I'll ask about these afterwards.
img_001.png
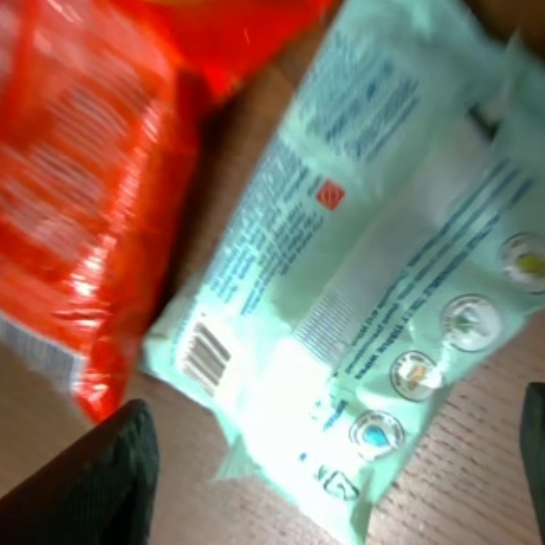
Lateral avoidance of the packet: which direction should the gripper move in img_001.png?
right
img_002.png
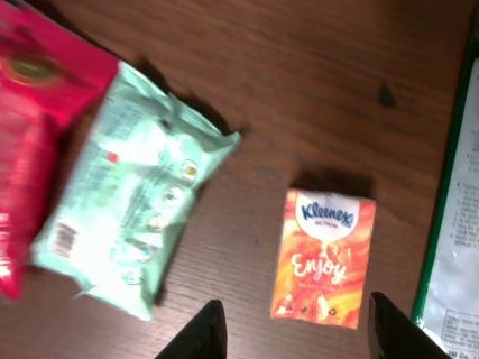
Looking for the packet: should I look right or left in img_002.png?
right
